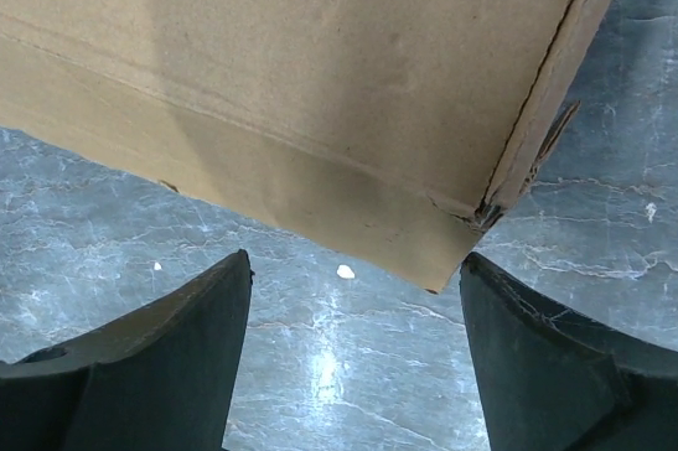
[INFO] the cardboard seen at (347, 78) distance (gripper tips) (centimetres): 6.6
